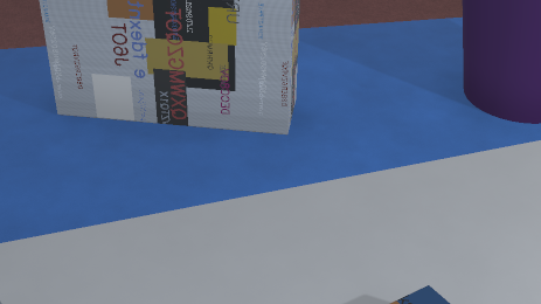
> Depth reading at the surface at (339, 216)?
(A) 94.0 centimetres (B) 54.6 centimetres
B
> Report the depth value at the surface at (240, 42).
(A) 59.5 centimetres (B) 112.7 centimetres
A
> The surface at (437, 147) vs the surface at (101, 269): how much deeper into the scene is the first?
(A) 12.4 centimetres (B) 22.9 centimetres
A
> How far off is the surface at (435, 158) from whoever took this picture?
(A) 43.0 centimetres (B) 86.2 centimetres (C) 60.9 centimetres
C
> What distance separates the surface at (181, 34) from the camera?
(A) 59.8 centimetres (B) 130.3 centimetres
A
